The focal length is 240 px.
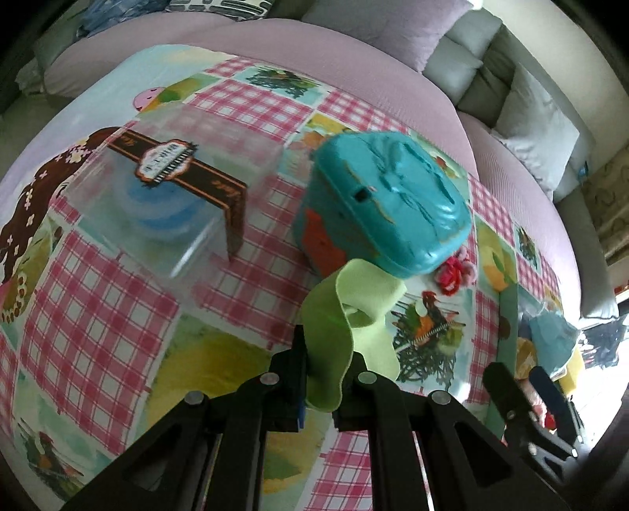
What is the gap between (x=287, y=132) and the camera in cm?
21.5

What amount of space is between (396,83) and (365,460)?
63.0 centimetres

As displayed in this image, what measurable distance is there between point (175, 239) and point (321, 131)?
0.690 ft

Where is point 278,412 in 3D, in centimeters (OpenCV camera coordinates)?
(-1.1, 4.7, 6.9)

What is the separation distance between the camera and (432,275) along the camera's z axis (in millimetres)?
210

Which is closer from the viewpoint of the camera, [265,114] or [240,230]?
[240,230]

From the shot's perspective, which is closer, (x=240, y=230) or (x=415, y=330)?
(x=240, y=230)

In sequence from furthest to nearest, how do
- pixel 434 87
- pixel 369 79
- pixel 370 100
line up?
pixel 434 87, pixel 369 79, pixel 370 100

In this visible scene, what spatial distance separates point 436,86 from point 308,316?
96.0 centimetres

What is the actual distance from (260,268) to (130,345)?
0.345ft

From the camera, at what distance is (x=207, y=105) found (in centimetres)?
19.7

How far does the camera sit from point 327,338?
91mm

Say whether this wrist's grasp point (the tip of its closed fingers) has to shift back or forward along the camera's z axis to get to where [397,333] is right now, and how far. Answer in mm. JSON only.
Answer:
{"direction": "forward", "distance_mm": 47}

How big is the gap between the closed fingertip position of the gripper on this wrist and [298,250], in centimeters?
6.8

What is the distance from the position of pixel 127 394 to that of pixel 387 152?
207 mm

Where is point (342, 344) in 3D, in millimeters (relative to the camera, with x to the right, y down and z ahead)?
(11, 27, 85)

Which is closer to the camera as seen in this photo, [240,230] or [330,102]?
[240,230]

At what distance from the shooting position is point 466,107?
625 millimetres

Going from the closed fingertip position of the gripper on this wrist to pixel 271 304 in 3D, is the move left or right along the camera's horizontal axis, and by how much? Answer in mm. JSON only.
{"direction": "left", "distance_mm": 27}

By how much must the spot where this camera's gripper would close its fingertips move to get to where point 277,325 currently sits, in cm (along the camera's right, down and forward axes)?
(-2.3, 0.1, 2.2)

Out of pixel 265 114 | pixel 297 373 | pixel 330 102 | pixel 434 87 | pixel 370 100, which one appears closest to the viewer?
pixel 297 373

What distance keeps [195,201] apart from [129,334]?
3.91 inches

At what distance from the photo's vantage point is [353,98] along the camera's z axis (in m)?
0.284

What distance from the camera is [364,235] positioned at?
0.100m

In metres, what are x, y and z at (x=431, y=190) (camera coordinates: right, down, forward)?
(0.061, -0.041, 0.108)

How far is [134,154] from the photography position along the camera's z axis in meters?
0.092

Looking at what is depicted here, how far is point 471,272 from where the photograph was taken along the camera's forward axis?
197 mm
